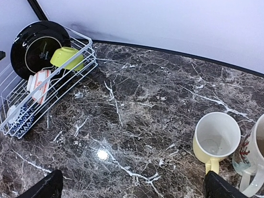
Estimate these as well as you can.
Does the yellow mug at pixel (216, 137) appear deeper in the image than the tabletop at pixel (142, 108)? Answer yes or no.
No.
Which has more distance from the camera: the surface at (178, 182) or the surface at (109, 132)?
I'd go with the surface at (109, 132).
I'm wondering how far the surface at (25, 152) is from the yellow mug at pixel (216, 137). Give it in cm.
Straight line: 53.1cm.
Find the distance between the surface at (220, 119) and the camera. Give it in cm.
I'd say 26.8cm.
